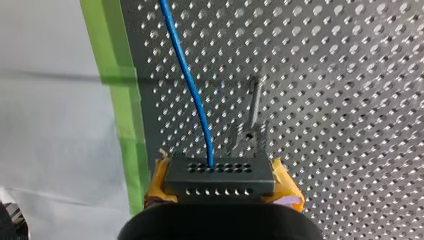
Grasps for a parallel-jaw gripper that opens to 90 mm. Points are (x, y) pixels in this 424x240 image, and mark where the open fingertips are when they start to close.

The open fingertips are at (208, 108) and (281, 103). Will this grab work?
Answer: No

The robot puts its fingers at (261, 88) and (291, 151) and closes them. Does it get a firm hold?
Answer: No

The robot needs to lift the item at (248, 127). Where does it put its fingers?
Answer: [[244, 141], [274, 120]]

